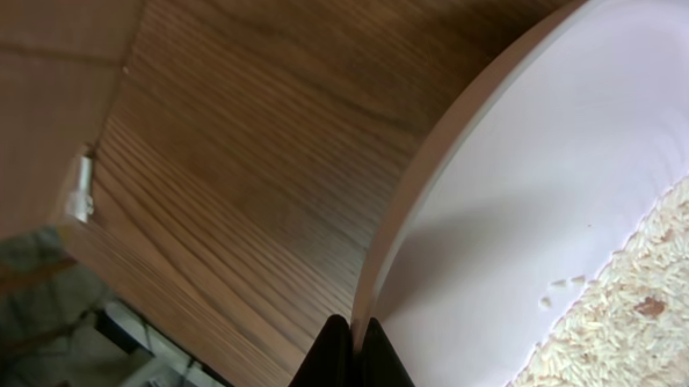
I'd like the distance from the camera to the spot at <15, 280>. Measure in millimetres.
approximately 1338 millimeters

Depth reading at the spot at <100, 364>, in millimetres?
approximately 1748 millimeters

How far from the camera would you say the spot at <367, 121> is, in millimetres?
approximately 230 millimeters

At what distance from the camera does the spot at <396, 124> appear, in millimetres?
approximately 225 millimeters

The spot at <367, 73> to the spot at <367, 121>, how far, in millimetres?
approximately 28 millimeters

